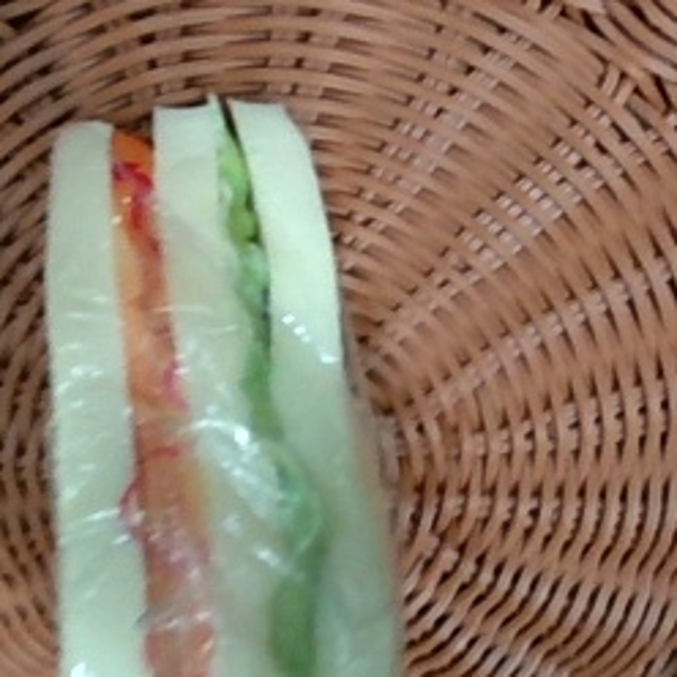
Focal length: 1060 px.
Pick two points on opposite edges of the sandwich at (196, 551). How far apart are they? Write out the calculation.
True span ~ 5.0 cm
Endpoints: (60, 556), (390, 546)
Apparent span = sqrt((390 - 60)**2 + (556 - 546)**2) = 330 px
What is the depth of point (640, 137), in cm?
20.8
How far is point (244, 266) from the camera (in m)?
0.182
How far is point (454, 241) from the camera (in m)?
0.215
